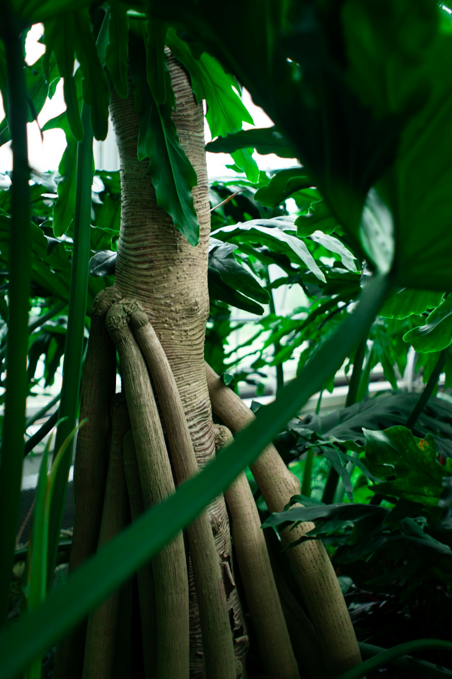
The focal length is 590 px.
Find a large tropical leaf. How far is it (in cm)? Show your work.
Pixel: (217, 99)
Opposite edges: (172, 28), (258, 178)
Apparent span = √((258 − 172)² + (178 − 28)²) = 173 px
Physical span ≈ 30.6 cm
Depth = focal length × physical span / apparent span = 590 × 30.6 / 173 = 104.4 cm
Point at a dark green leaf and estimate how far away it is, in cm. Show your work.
Pixel: (165, 152)
Opposite edges: (135, 46), (192, 244)
Apparent span = √((192 − 135)² + (244 − 46)²) = 206 px
Physical span ≈ 31.2 cm
Depth = focal length × physical span / apparent span = 590 × 31.2 / 206 = 89.4 cm
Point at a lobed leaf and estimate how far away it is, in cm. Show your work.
Pixel: (272, 240)
Opposite edges: (223, 226), (324, 278)
Apparent span = √((324 − 223)² + (278 − 226)²) = 114 px
Physical span ≈ 21.6 cm
Depth = focal length × physical span / apparent span = 590 × 21.6 / 114 = 111.8 cm
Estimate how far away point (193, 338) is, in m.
1.007
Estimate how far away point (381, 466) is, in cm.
90.4
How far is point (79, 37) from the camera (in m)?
0.726
